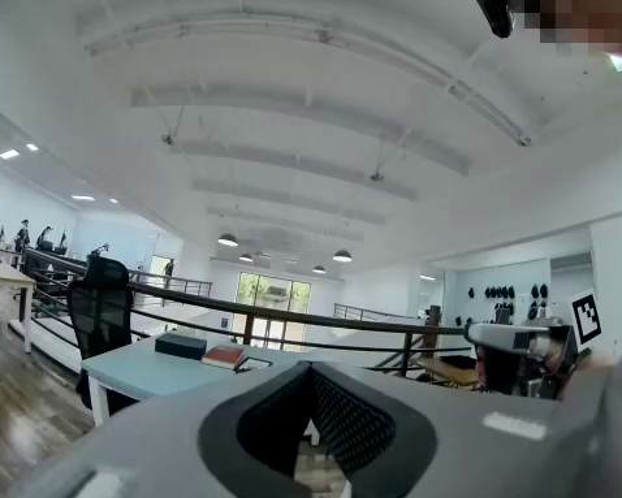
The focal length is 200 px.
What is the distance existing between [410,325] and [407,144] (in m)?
2.660

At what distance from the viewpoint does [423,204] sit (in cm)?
445.3

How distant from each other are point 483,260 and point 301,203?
4674mm

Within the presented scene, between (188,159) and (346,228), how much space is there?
471.0cm

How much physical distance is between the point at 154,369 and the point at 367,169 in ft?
13.971

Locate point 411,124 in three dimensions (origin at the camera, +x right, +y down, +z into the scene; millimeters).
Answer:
(1485, -1870, 2520)

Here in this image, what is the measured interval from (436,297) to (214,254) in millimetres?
7393

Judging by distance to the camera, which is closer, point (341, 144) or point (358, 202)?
point (341, 144)

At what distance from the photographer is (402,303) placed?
4.479 m

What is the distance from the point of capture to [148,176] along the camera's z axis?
10.355 feet

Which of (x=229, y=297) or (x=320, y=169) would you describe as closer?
(x=320, y=169)

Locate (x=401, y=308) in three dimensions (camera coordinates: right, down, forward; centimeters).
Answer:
(224.1, 144.5, 447.1)

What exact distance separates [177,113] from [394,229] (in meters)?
5.730

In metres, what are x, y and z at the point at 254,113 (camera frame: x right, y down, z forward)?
(-0.887, -2.202, 2.810)

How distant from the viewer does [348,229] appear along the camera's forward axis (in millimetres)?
6161

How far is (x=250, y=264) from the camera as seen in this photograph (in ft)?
22.184

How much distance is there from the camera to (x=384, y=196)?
4461 mm

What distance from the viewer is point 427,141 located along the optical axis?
273.4 centimetres

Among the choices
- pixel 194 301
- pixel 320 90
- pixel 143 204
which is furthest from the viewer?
pixel 143 204

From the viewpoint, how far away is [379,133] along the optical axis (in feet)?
8.856

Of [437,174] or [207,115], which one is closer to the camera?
[207,115]

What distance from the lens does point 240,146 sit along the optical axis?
11.858ft

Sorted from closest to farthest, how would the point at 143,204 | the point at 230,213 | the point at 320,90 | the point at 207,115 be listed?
the point at 320,90 → the point at 207,115 → the point at 143,204 → the point at 230,213
